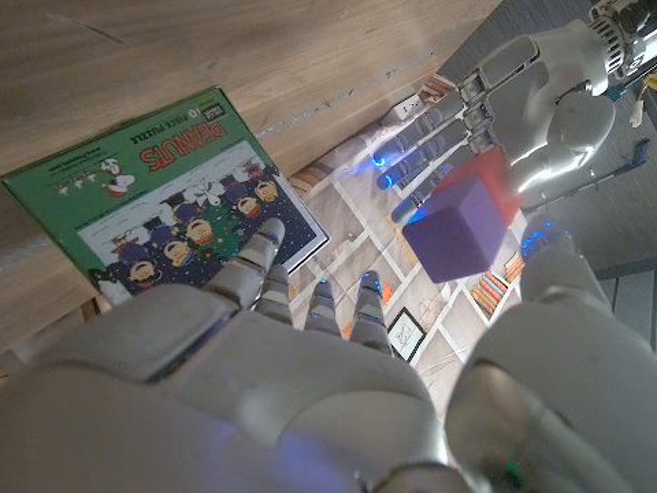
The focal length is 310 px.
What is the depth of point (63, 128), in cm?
18.9
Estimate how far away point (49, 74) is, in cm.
15.8
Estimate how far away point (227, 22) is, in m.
0.210
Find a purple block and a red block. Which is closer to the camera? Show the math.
Purple block: at (453, 232), depth ≈ 16.6 cm
Red block: at (487, 165), depth ≈ 19.6 cm
Depths: 16.6 < 19.6
Closer: purple block
